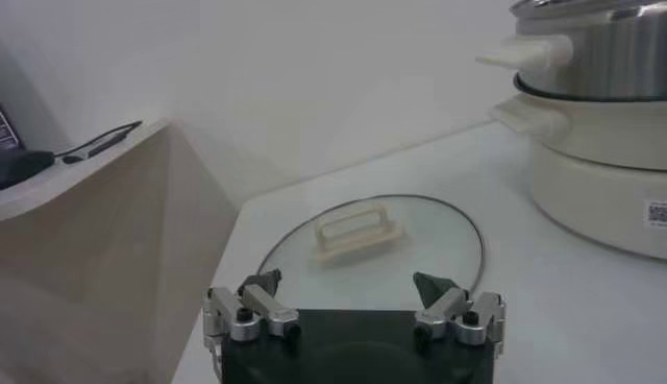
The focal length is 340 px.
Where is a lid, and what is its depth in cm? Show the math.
Position in the image: (348, 258)
Edge pixels: (269, 252), (483, 252)
Span in the image = 483 - 269 = 214 px
Real span ~ 28.1 cm
Depth = focal length * real span / span in the image = 340 * 28.1 / 214 = 44.6 cm
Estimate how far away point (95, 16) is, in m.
0.544
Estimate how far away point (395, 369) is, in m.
0.124
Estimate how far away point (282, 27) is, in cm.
56.5
